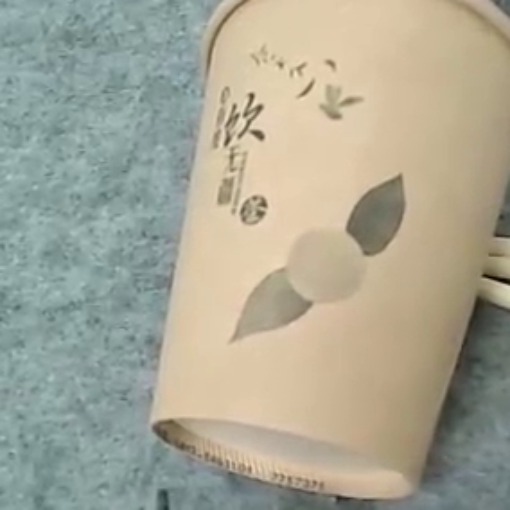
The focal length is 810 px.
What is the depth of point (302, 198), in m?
0.131
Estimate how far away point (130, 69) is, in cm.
21.0
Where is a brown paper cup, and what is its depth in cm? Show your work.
Pixel: (372, 108)
Edge pixels: (191, 185), (481, 261)
Size in pixels = √((481 - 191)² + (261 - 185)²) = 300 px
Physical size ≈ 5.3 cm
Depth = focal length · physical size / size in pixels = 810 · 5.3 / 300 = 14.3 cm
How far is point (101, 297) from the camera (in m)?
0.184
